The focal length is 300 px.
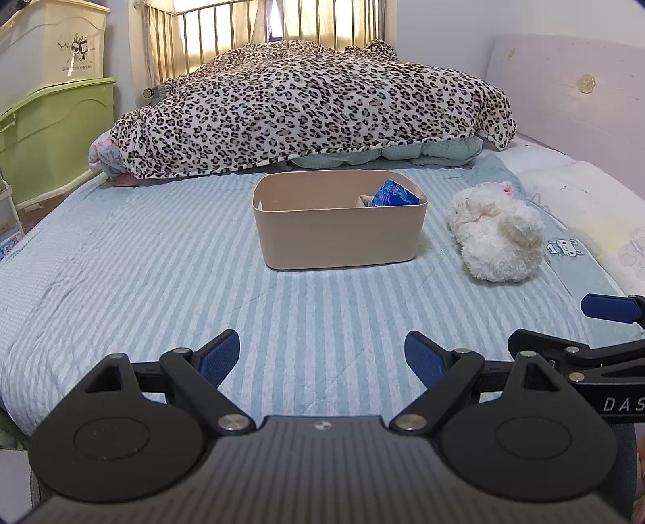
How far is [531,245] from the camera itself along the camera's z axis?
1.355 ft

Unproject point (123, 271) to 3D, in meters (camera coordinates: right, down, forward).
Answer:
(-0.394, 0.018, 0.500)

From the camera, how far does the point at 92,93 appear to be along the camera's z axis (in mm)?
936

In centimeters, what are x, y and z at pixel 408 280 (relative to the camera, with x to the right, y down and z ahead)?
(13.7, 3.0, 47.9)

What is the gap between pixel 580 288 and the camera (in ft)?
1.401

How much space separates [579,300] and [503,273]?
0.586 ft

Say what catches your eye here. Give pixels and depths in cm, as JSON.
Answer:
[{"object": "bed", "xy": [121, 281], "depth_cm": 47.4}, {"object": "bin", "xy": [338, 238], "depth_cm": 47.0}, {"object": "packet", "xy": [393, 194], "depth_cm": 50.8}, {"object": "plush toy", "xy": [498, 238], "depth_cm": 44.8}]

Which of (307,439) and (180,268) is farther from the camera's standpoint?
(180,268)

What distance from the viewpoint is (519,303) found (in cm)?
42.0

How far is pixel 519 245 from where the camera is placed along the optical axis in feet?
1.388

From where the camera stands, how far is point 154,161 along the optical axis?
0.858m

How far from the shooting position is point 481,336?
37.7cm

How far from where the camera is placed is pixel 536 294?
1.410 ft

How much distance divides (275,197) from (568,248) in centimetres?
67.4

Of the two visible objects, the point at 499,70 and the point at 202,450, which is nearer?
the point at 202,450

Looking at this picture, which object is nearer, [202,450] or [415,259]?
[202,450]

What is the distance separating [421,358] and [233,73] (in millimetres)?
1150

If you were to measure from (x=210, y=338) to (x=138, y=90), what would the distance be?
1644mm
